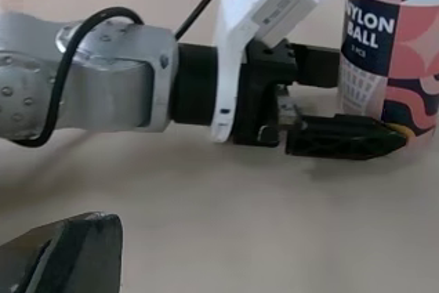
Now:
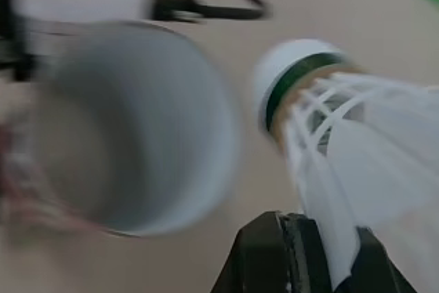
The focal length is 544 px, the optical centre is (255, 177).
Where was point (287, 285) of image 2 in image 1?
on the gripper
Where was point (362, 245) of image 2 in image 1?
on the gripper
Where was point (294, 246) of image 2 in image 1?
on the gripper
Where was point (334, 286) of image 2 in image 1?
on the gripper
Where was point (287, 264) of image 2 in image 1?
on the gripper
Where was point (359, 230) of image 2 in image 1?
on the gripper
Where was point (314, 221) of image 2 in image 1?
on the gripper
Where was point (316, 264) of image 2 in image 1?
on the gripper
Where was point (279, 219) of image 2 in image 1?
on the gripper
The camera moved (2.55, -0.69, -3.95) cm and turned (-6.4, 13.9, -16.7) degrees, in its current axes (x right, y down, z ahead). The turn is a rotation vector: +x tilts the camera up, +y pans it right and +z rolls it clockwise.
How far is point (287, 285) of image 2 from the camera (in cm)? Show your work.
In image 1: it moves with the camera, so can't triangulate
Depth by eye ≈ 6.8 cm
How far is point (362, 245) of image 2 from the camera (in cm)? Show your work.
In image 1: it moves with the camera, so can't triangulate
Depth by eye ≈ 7.4 cm
